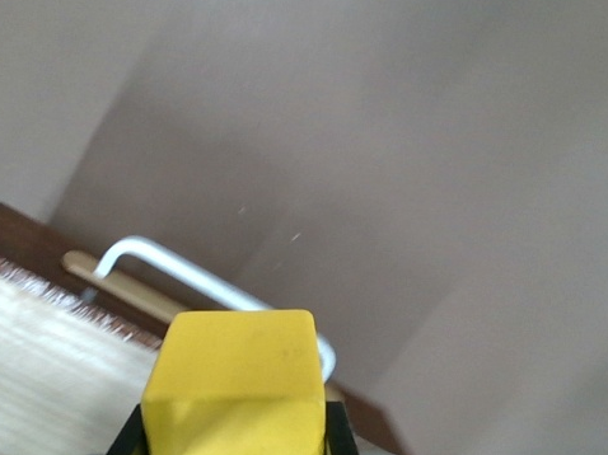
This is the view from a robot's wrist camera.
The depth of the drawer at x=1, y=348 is 32 centimeters.
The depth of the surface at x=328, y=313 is 48 centimeters.
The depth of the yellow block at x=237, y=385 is 13 centimeters.
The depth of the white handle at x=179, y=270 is 30 centimeters.
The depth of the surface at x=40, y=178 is 41 centimeters.
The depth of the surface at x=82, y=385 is 33 centimeters.
